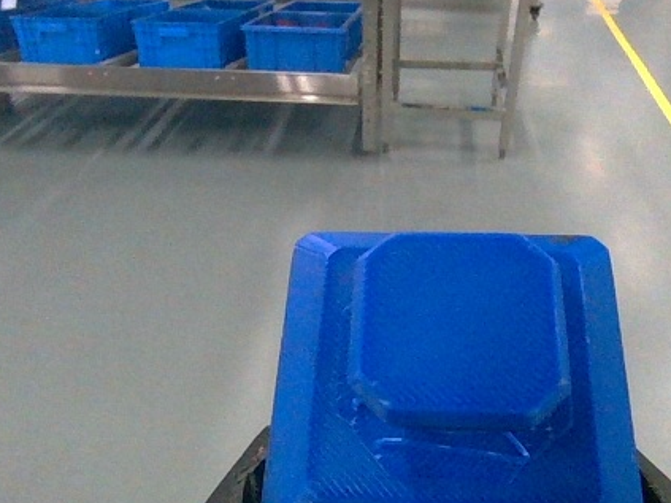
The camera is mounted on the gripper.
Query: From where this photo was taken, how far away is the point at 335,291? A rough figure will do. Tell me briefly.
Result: It's 87 mm away.
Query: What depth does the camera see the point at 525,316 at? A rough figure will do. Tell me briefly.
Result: Maybe 75 mm.
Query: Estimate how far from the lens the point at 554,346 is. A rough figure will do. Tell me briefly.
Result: I'd say 72 mm.
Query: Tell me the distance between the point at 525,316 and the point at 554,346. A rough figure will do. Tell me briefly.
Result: About 5 mm apart.
